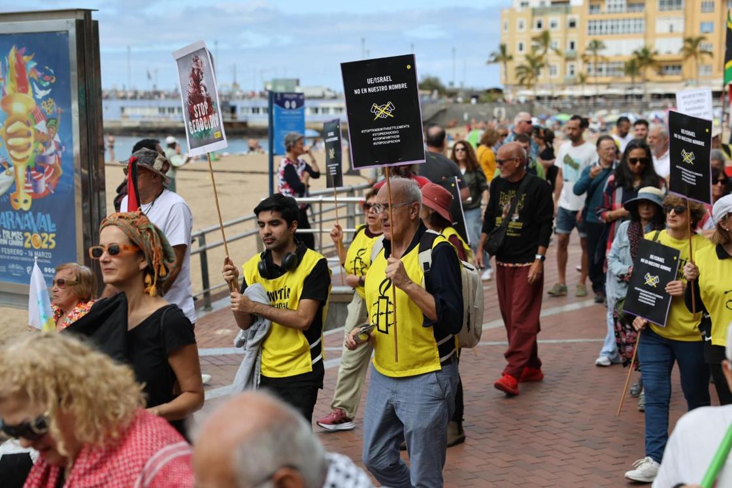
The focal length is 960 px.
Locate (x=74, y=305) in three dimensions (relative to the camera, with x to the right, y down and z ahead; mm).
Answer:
(-1584, 333, 5230)

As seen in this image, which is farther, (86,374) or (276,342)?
(276,342)

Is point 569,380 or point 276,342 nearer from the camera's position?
point 276,342

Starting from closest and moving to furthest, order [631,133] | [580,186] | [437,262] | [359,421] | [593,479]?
[437,262] < [593,479] < [359,421] < [580,186] < [631,133]

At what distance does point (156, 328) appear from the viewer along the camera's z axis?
3.66 m

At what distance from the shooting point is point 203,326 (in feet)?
34.7

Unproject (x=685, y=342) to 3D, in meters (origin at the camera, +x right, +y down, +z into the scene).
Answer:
(1.98, 0.61, 5.95)

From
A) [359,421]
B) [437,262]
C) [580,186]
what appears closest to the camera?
[437,262]

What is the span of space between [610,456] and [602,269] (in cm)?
520

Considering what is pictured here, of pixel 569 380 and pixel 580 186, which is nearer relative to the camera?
pixel 569 380

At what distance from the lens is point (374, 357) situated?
16.4 feet

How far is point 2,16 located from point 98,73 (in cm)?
87

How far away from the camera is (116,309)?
3662 millimetres

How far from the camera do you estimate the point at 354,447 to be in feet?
21.7

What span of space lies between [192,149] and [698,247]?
10.5ft

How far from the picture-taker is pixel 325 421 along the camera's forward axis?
699 centimetres

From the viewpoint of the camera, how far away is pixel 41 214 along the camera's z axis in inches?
260

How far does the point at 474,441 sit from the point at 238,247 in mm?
12306

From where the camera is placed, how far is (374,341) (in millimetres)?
4957

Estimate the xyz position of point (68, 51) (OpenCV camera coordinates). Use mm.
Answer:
(-1923, -1241, 6223)

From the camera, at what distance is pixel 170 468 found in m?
2.63

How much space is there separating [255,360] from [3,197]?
270 centimetres

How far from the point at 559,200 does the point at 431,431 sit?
8.32m
